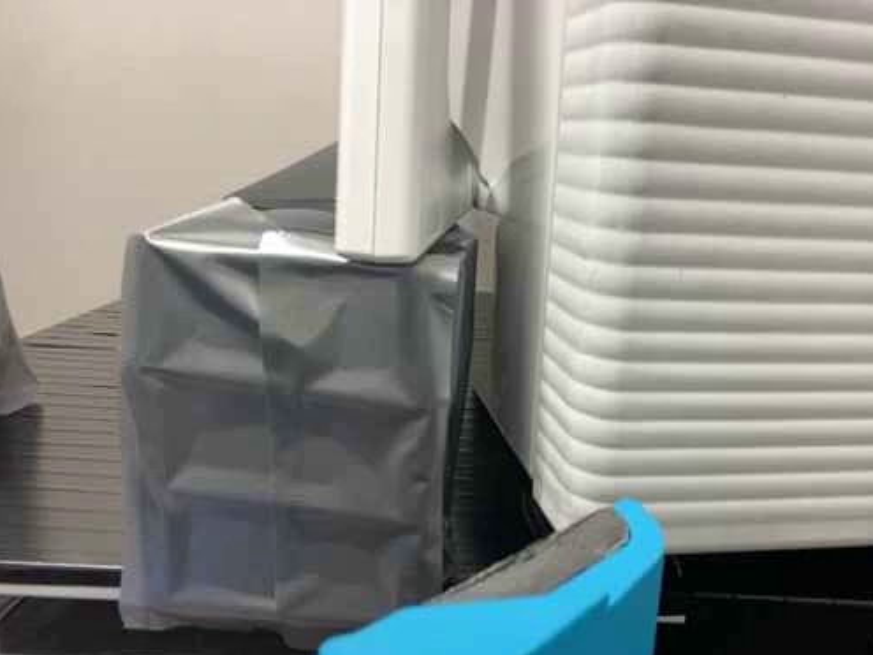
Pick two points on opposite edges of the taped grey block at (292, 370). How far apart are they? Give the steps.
Real size ≈ 12.4 cm
Opposite edges: (273, 630), (304, 208)
Size in the image = √((304 - 273)² + (630 - 208)²) = 423 px
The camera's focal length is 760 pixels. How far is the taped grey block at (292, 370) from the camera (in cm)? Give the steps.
Depth = focal length × real size / size in the image = 760 × 12.4 / 423 = 22.3 cm
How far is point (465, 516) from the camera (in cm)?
29.1
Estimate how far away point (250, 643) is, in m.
0.25
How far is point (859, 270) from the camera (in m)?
0.18
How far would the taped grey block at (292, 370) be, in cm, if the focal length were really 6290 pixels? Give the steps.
Depth = focal length × real size / size in the image = 6290 × 12.4 / 423 = 184.4 cm
